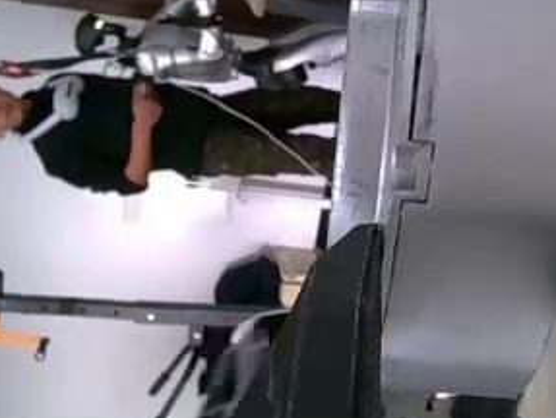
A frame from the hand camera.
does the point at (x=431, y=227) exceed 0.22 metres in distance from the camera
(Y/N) N
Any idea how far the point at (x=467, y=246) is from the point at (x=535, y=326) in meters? 0.016 metres
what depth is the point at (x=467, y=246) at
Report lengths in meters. 0.091 metres
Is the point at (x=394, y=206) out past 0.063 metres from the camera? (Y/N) Y
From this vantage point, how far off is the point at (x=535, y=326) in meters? 0.097 metres
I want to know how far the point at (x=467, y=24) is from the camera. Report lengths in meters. 0.086 metres
